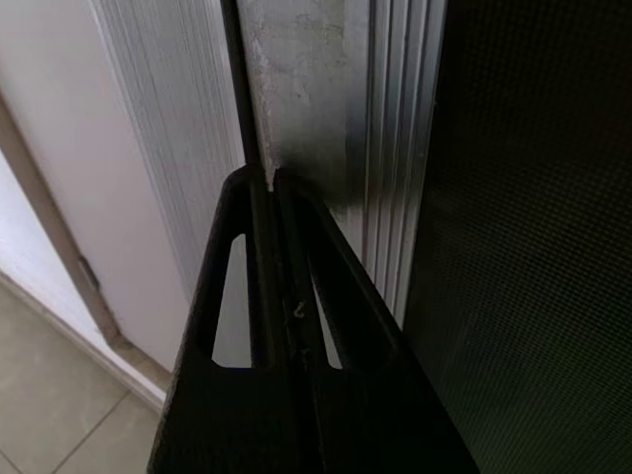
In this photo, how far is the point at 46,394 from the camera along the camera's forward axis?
142.1 centimetres

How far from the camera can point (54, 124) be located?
728 millimetres

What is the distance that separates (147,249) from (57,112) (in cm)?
22.7

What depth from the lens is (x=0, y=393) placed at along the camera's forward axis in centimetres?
142.1

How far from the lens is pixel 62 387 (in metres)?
1.430

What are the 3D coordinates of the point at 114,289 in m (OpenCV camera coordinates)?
(-0.365, 0.094, 1.085)

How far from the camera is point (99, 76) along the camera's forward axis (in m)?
0.579

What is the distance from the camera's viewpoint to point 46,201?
0.953m

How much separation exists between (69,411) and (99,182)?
840 millimetres

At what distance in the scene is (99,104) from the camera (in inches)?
24.25

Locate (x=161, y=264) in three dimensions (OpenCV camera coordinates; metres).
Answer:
(-0.216, 0.037, 0.843)

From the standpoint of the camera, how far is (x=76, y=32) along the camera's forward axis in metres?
0.544

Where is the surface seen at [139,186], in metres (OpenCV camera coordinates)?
(-0.209, -0.059, 0.707)

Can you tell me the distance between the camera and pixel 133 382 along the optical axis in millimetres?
1348
